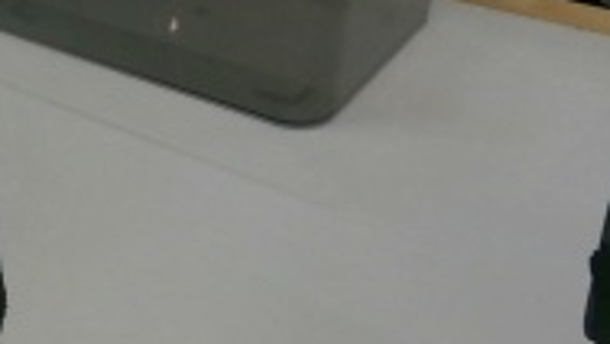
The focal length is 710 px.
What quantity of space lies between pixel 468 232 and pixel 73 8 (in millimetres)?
213

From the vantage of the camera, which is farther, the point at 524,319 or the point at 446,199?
the point at 446,199

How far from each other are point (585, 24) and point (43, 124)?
32.7cm

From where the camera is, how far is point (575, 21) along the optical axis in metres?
0.449

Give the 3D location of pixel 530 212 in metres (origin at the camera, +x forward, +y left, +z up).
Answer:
(0.279, -0.084, -0.015)

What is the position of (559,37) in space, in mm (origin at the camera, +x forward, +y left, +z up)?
(415, -141, 76)

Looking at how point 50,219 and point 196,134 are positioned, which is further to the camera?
point 196,134

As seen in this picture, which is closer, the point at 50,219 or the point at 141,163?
the point at 50,219

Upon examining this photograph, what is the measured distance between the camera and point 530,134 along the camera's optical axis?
326 millimetres

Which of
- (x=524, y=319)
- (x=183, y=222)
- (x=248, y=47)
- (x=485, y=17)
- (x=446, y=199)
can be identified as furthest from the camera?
(x=485, y=17)

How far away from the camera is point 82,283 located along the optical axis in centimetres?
22.6

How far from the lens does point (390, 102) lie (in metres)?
0.340

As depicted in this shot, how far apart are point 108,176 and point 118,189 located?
0.010 m

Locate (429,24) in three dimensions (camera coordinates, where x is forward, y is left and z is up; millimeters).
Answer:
(419, -71, 85)

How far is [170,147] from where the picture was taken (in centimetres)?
29.3

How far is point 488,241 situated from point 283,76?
0.107m

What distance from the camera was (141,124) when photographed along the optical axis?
30.7 centimetres

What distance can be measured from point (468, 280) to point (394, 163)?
0.069 metres

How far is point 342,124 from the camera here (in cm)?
32.1

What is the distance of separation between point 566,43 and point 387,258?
0.724 feet

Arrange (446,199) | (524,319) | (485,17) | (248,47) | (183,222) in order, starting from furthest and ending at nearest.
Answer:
(485,17) → (248,47) → (446,199) → (183,222) → (524,319)

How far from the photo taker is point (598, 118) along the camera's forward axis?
0.342 m

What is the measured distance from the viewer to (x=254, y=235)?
9.99 inches
